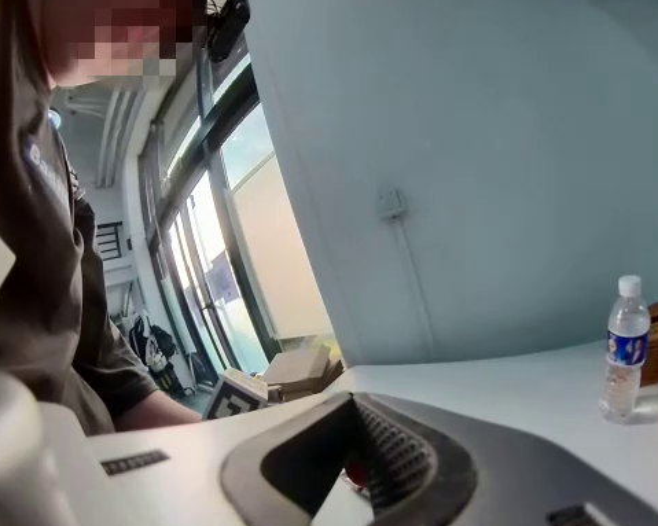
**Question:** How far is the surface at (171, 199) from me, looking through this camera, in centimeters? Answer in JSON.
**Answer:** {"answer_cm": 210}

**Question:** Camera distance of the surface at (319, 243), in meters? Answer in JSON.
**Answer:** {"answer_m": 0.79}

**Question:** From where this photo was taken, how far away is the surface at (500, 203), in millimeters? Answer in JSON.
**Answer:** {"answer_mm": 457}

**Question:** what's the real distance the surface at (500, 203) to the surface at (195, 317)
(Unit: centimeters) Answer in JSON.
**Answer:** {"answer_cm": 289}

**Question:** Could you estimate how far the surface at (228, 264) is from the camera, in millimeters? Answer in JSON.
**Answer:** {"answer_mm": 1686}

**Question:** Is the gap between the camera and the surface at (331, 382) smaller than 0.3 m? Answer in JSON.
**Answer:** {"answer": false}

